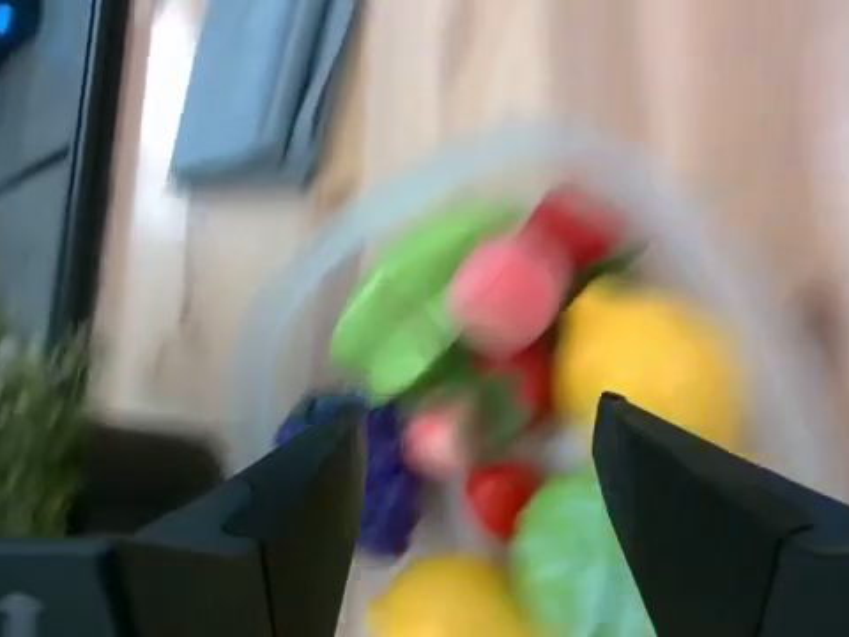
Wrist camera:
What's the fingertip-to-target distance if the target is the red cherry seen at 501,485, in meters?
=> 0.073
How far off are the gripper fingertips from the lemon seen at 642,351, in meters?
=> 0.058
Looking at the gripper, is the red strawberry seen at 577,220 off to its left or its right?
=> right
